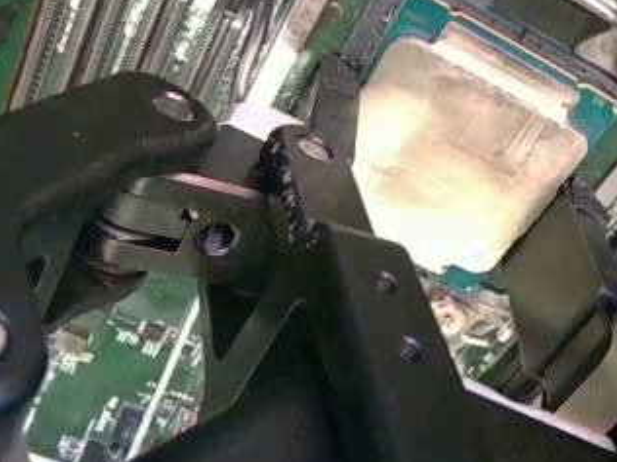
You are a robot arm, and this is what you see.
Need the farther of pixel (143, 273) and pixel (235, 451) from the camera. Pixel (143, 273).
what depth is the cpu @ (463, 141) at About 13.8 centimeters.
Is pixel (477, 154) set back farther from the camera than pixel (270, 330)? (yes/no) Yes.
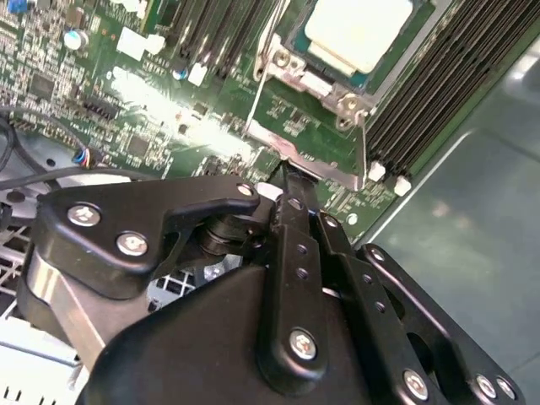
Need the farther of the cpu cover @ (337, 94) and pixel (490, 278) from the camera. The cpu cover @ (337, 94).
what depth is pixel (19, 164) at About 20.0 centimeters.
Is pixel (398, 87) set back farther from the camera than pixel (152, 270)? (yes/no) Yes.
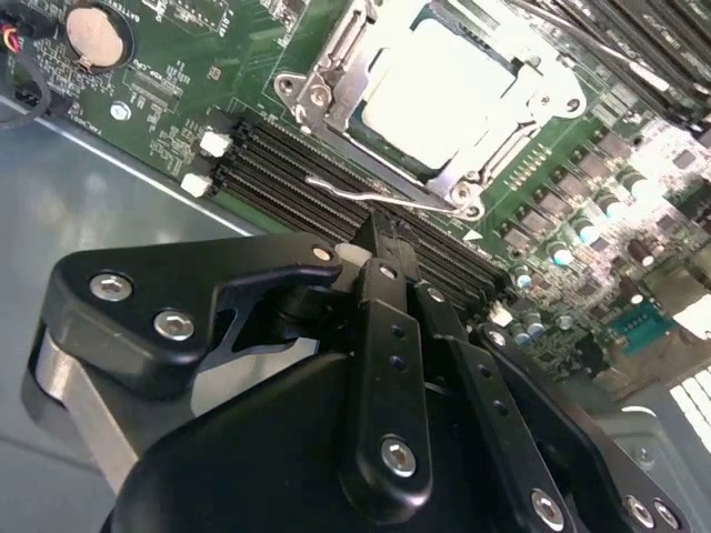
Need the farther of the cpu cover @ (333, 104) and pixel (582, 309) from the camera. Pixel (582, 309).
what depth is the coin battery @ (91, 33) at About 15.6 centimeters.
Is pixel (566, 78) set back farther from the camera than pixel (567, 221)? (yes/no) No.
